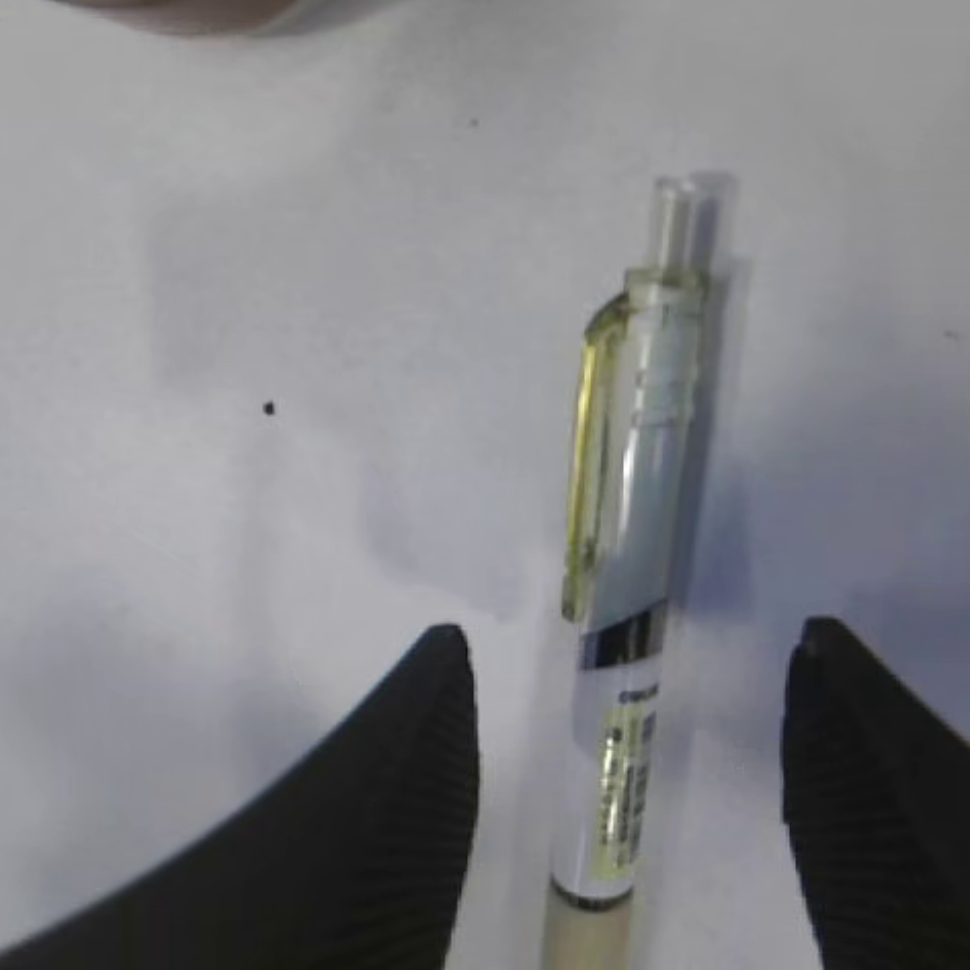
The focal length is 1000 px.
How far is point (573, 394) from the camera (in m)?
0.137
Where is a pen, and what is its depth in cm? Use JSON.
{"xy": [644, 339], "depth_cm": 12.8}
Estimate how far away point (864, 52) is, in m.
0.123
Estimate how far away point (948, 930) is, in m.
0.066
